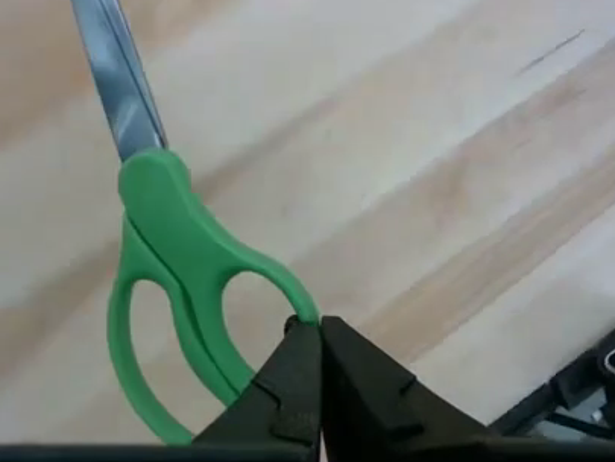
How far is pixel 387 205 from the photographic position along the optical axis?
211 mm

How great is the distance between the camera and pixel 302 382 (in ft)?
0.242

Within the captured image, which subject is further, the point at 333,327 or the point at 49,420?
the point at 49,420

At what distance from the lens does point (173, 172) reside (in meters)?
0.099

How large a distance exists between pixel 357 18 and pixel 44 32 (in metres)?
0.109

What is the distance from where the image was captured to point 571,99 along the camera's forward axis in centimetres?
23.2

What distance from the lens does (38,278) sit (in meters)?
0.169

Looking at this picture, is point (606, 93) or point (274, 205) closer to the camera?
point (274, 205)

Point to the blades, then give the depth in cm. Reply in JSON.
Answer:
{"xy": [116, 81], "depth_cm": 10.5}

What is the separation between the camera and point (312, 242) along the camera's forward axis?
0.202 metres

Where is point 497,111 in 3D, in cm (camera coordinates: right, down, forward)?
(8.1, -5.1, 22.0)

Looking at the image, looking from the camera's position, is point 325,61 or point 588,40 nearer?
point 325,61

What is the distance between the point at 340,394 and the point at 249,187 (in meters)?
0.121

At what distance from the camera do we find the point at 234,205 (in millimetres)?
188

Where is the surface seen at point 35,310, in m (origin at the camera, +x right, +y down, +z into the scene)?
(-0.100, 0.029, 0.171)

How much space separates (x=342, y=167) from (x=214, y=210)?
2.12 inches

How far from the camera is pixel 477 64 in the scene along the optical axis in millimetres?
211

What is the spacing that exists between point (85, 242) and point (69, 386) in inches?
2.31
